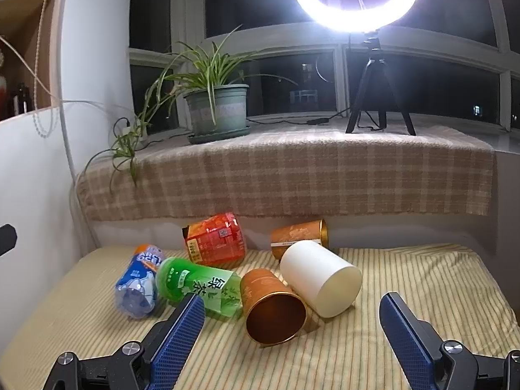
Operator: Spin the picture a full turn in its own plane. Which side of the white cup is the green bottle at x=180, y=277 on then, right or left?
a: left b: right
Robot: a
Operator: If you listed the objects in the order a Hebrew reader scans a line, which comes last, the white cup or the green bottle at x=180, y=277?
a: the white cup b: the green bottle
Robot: b
